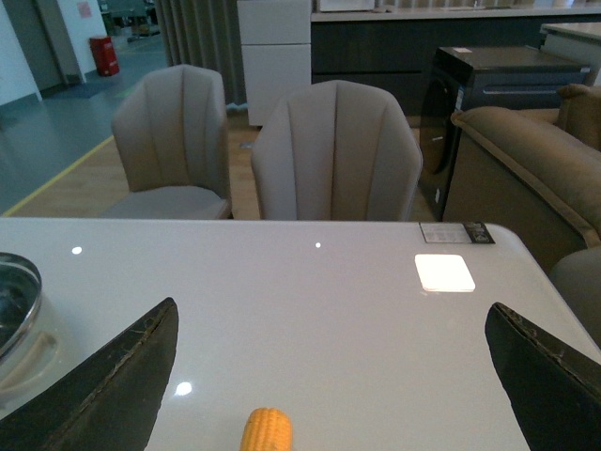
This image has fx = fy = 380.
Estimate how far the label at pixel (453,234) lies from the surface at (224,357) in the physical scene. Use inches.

My estimate is 20.4 in.

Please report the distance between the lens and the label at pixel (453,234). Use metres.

I'd say 0.770 m.

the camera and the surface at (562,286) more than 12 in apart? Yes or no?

Yes.

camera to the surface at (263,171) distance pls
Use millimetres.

Approximately 1014 mm.

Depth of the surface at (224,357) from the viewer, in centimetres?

That's 51.6 cm.

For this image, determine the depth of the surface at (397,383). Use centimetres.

47.9 cm.

